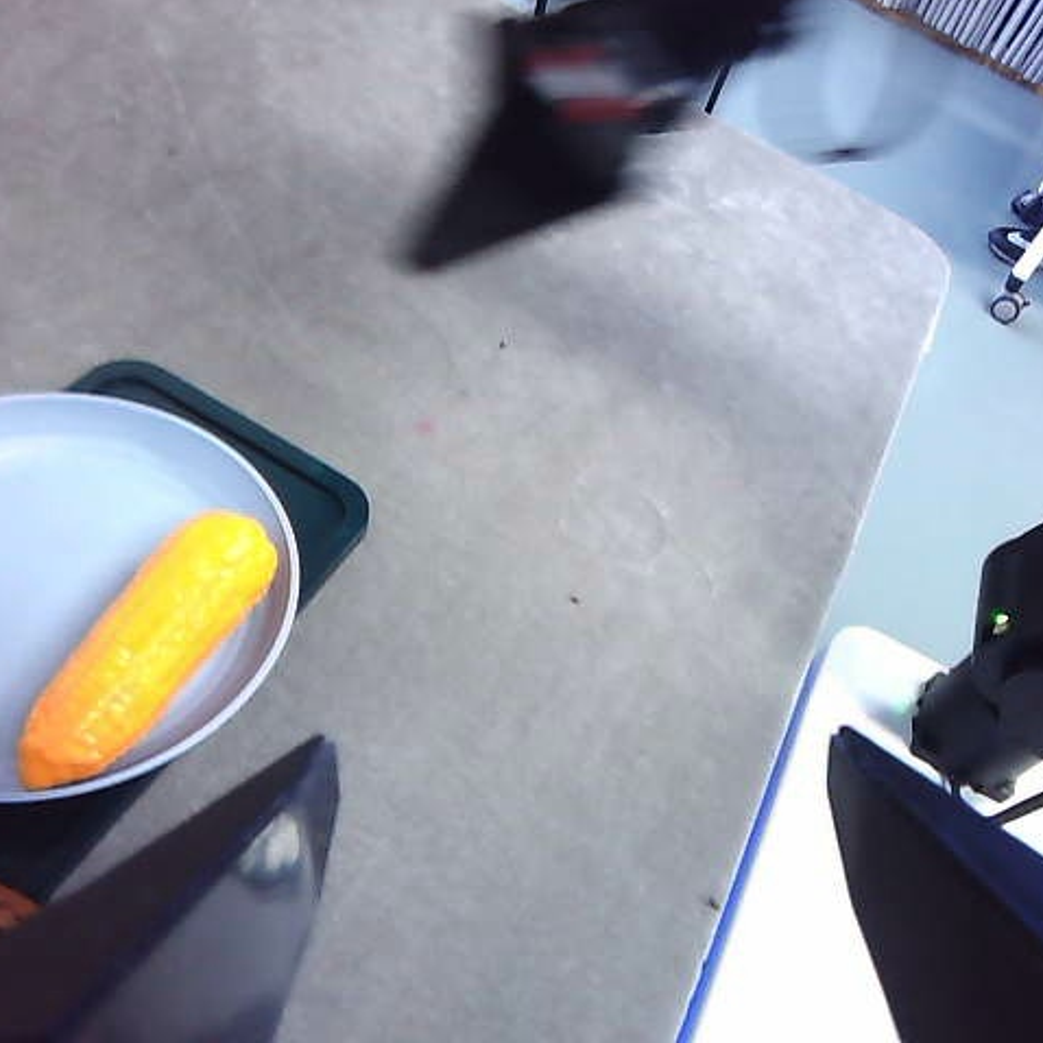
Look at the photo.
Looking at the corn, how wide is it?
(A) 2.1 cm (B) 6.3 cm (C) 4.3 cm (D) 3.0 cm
(C) 4.3 cm
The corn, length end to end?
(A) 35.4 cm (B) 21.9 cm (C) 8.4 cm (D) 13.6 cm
(D) 13.6 cm
